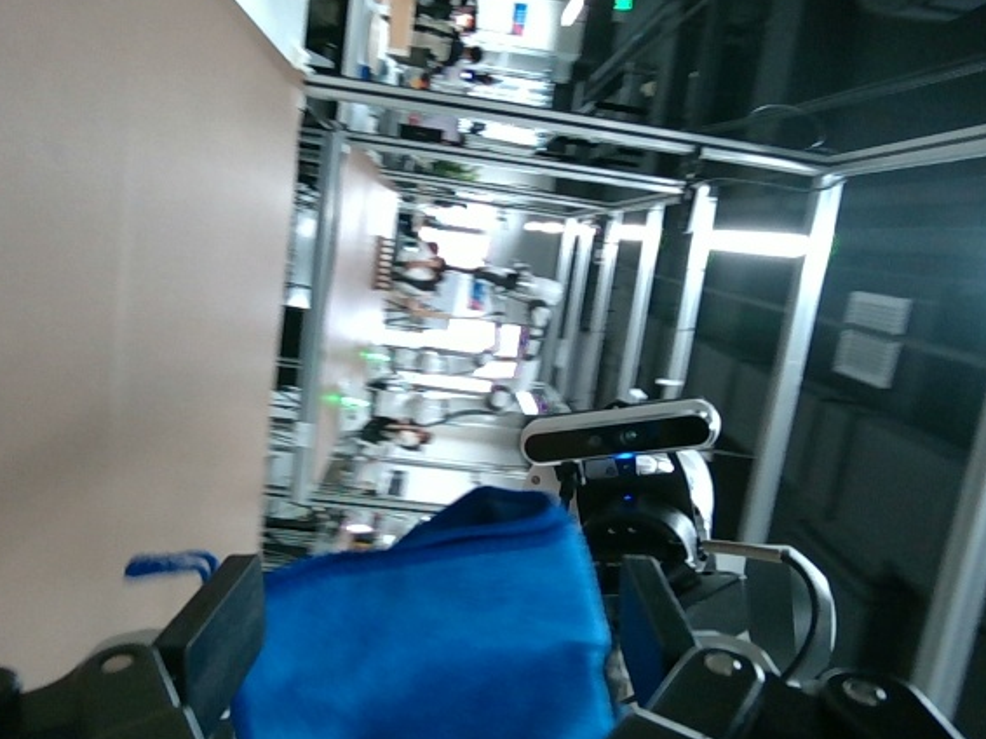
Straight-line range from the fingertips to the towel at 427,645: 2cm.
